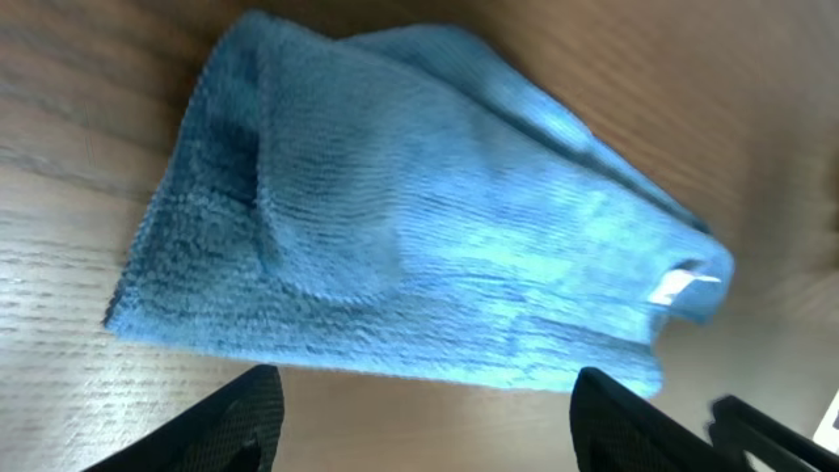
Where is the cloth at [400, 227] left-right relative to the gripper fingers, and how far?
6 mm left.
If I want the jaws centered on the cloth vertically in the wrist view, how far up or down do I go?
17 mm up.
Find the depth of the cloth.
A. 47 mm
B. 132 mm
C. 79 mm
B
